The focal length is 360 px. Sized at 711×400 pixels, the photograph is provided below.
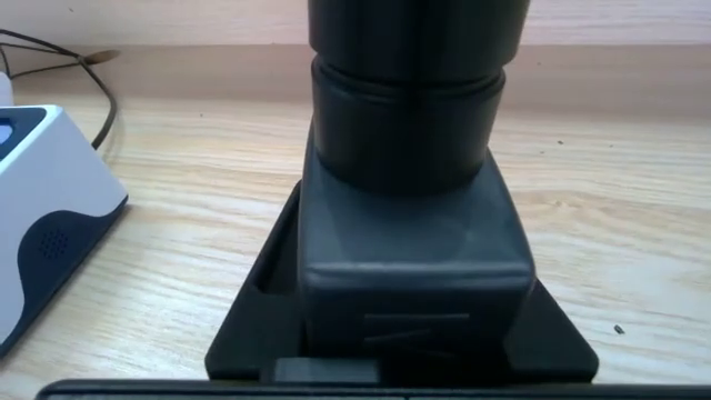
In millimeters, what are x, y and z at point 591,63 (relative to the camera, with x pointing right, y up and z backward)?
(188, 109, -288)

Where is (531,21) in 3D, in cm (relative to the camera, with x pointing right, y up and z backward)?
(15.5, 15.8, -31.8)

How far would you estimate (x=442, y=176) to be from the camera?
2.61 inches

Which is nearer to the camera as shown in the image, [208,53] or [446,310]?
[446,310]

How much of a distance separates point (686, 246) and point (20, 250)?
291 mm

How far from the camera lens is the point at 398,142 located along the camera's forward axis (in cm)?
6.2

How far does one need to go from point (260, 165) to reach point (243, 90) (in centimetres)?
11.9

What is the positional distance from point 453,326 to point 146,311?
0.154 metres

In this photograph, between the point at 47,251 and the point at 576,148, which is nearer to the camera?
the point at 47,251

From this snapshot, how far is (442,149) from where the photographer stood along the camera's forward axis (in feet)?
0.206

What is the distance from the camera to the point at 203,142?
26.4cm

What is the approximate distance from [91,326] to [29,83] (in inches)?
14.85

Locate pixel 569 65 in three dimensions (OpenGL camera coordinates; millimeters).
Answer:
(172, 109, -290)

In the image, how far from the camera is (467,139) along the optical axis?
64mm

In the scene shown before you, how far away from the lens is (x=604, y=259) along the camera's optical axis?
0.160 meters

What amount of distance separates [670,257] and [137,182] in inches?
11.59

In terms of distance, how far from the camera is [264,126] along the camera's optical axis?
272mm

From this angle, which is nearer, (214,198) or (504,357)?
(504,357)

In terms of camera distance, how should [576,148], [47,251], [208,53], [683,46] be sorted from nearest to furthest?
[47,251], [576,148], [683,46], [208,53]

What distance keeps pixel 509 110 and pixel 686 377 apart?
177 millimetres

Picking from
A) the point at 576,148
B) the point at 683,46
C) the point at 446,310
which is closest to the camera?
the point at 446,310

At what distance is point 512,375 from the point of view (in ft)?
0.211

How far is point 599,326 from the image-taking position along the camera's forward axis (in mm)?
140
